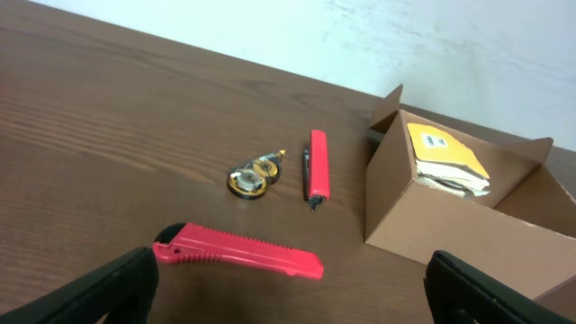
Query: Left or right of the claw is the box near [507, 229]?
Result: right
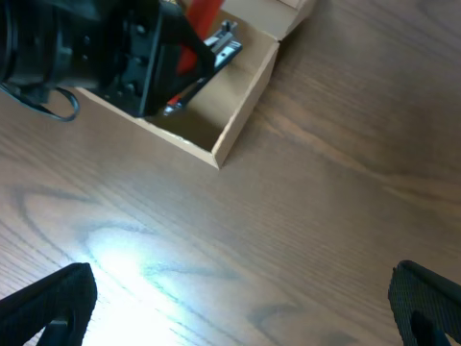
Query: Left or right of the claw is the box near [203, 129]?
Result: left
